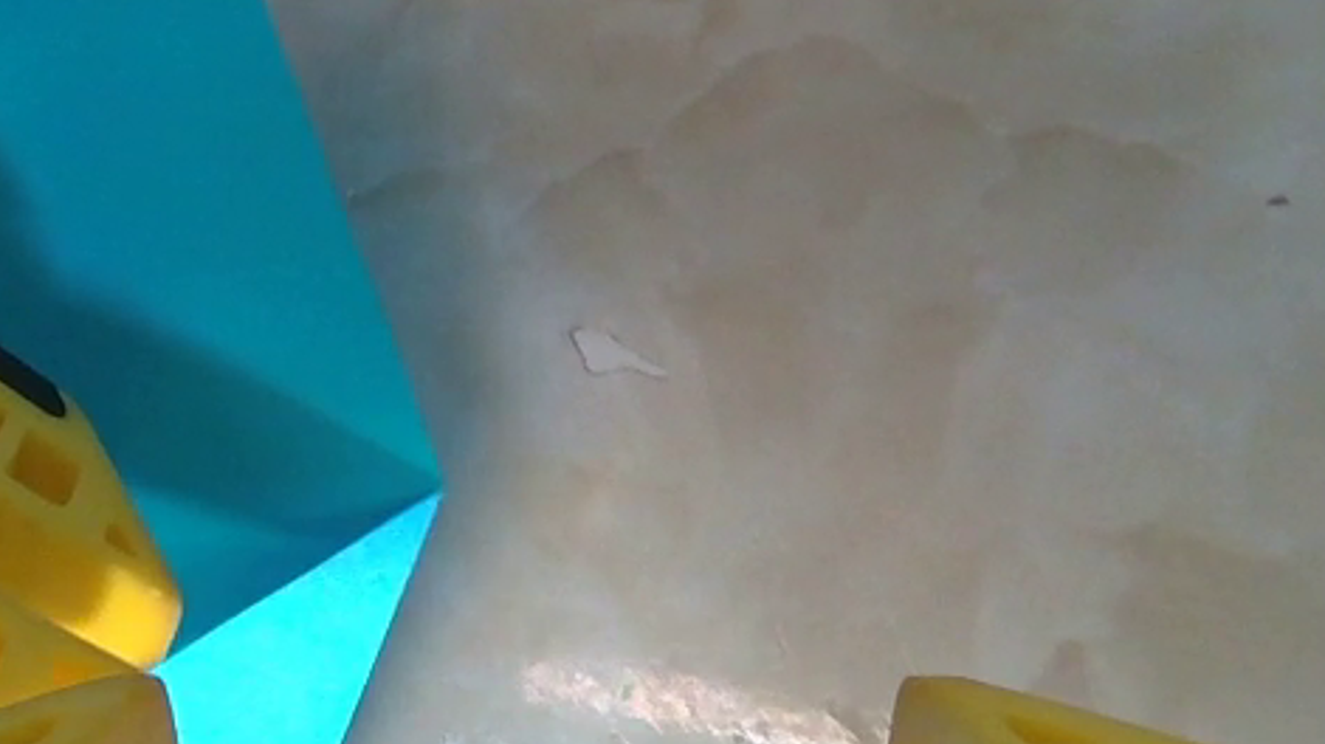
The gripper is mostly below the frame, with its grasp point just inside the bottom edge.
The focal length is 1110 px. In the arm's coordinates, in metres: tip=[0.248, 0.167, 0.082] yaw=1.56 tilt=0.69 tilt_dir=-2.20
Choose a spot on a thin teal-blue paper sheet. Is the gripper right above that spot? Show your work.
Thin teal-blue paper sheet: at (80, 147)
Spot straight below the gripper: (824, 535)
Offset right in the image ≈ -0.105 m
Offset up in the image ≈ 0.056 m
Image right, in the arm's axes = (cos(yaw), sin(yaw)) = (cos(1.56), sin(1.56)) = (0.011, 1.000)
Image up, in the arm's axes = (-sin(yaw), cos(yaw)) = (-1.000, 0.011)
Move = offset right · image right + offset up · image up = -0.105 · (0.011, 1.000) + 0.056 · (-1.000, 0.011) = (-0.057, -0.104) m
New position = tip + move = (0.248, 0.167) + (-0.057, -0.104) = (0.191, 0.063) m
Distance to move = √((-0.057)² + (-0.104)²) = 0.119 m
Lined up (within 0.02 m)? 0.119 ≥ 0.02, so no
